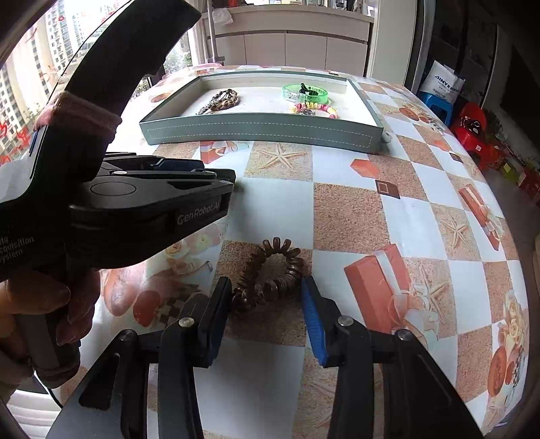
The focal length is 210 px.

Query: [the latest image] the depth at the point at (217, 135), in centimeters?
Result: 21.3 cm
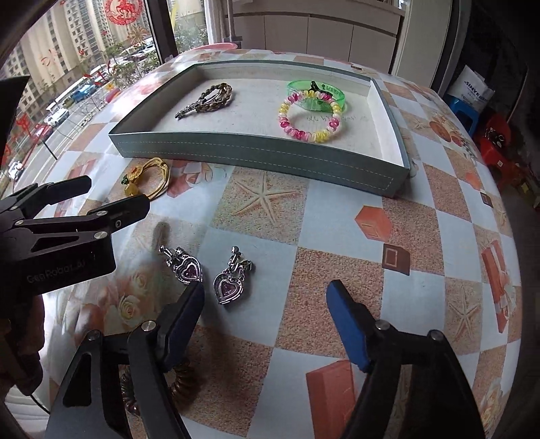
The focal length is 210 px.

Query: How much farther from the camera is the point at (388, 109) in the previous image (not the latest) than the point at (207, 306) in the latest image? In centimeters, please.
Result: 16.6 cm
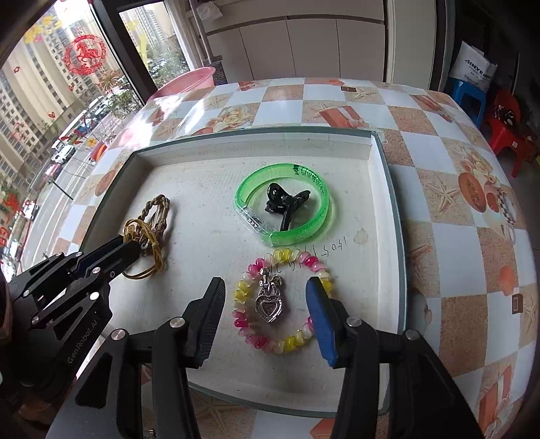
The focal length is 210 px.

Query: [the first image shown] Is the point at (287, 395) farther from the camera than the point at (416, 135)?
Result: no
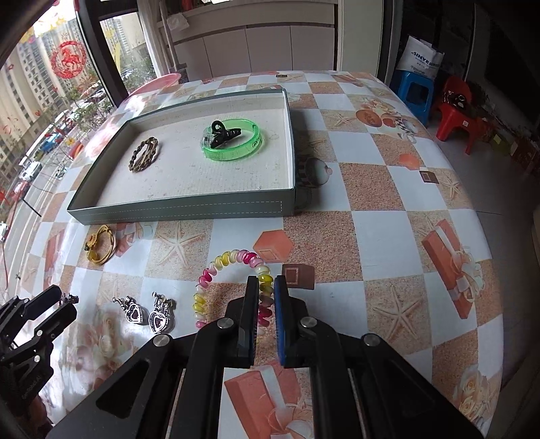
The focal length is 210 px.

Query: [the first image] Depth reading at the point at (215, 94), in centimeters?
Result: 32.0 cm
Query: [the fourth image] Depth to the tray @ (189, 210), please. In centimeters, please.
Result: 17.8 cm
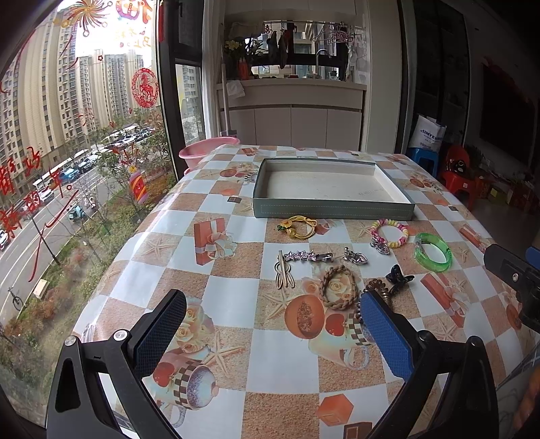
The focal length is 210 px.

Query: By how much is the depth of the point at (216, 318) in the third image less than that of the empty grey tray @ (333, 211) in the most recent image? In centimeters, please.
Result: 23.1 cm
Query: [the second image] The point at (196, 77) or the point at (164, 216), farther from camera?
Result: the point at (196, 77)
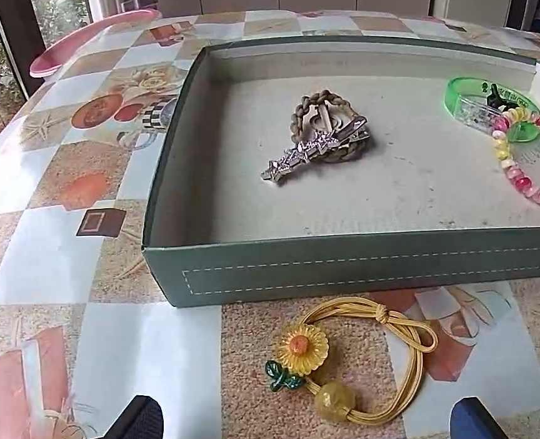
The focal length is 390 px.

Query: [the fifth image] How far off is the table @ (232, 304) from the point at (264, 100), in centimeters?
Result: 160.3 cm
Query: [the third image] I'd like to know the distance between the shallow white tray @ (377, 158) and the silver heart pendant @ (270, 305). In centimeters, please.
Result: 14.3 cm
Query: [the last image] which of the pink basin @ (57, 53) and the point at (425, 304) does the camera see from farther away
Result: the pink basin @ (57, 53)
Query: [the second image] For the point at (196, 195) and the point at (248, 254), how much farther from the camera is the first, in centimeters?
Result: 2.4 cm
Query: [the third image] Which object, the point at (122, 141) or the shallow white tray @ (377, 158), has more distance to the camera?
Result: the point at (122, 141)
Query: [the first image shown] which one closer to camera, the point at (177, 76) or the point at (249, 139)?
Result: the point at (249, 139)
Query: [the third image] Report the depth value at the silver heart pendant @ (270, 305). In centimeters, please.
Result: 13.0 cm
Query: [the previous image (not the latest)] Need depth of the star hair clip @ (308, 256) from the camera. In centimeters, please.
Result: 26.2 cm
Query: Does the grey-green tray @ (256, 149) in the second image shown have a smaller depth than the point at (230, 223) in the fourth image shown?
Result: yes
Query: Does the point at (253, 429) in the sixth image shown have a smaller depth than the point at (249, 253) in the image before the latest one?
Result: yes
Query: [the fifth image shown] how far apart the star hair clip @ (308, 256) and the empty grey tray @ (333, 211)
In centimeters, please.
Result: 10.7 cm
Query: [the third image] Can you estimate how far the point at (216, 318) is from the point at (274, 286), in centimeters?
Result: 5.0 cm
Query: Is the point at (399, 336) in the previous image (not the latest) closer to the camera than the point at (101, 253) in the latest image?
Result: yes
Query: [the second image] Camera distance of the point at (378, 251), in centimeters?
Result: 13.1 cm
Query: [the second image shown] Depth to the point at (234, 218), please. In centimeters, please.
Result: 14.8 cm
